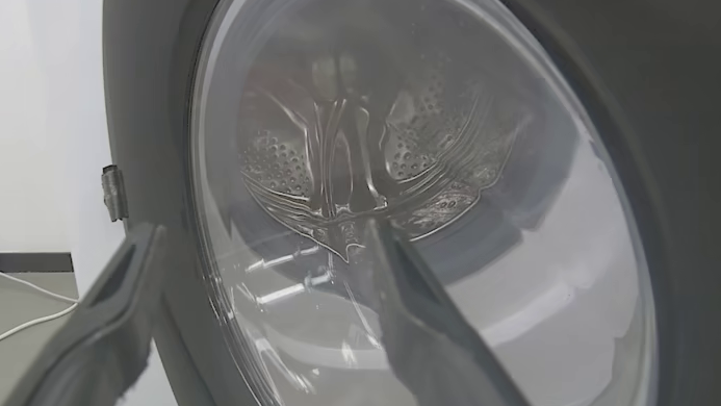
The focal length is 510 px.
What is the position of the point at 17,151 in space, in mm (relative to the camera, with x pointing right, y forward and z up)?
(-714, 974, 108)

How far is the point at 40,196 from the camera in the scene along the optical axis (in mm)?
1025

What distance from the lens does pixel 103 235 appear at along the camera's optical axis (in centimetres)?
44.2

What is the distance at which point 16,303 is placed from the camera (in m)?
0.978

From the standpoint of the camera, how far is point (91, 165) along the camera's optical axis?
41.5 centimetres

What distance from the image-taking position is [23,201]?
40.25 inches

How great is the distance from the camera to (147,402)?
0.534 m

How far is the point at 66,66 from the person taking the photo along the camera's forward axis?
383 millimetres

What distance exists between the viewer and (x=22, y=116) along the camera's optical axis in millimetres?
946

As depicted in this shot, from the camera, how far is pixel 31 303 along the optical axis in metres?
0.983
